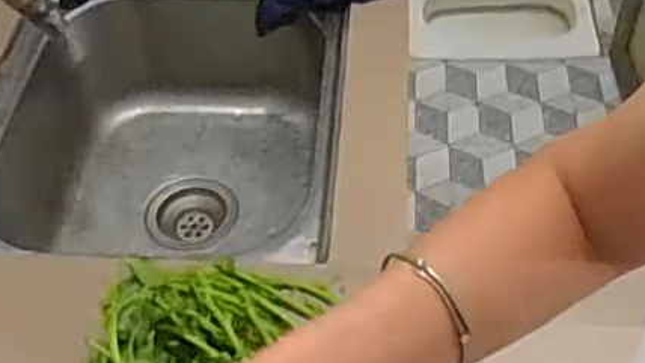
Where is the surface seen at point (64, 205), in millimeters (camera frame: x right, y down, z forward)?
(-310, 29, 1021)

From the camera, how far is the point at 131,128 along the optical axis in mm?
1071

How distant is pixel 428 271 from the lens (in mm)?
386

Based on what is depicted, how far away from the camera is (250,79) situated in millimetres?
1078

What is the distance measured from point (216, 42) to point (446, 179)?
0.894 m

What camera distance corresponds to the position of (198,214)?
3.360 feet

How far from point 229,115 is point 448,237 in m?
0.727

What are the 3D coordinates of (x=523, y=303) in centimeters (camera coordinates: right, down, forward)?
(9.5, 5.8, 40.2)

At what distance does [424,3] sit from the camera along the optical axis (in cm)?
226.8

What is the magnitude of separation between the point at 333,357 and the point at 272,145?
74.1cm

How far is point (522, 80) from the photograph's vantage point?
1.995 metres

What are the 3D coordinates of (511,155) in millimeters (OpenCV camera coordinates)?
(424, -57, 1896)

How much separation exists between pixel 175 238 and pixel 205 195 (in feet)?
0.211

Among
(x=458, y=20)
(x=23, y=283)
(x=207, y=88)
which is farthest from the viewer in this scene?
(x=458, y=20)

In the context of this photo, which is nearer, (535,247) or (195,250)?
(535,247)

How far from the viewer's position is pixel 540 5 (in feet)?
7.628

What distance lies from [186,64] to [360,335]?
2.479 feet

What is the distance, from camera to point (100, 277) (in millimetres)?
778

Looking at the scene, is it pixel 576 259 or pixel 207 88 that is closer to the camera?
pixel 576 259

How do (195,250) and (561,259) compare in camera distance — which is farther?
(195,250)

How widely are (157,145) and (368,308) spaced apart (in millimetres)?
748

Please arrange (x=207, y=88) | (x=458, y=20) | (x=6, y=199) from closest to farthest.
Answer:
(x=6, y=199) → (x=207, y=88) → (x=458, y=20)

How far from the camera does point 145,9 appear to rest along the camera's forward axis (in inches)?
39.72
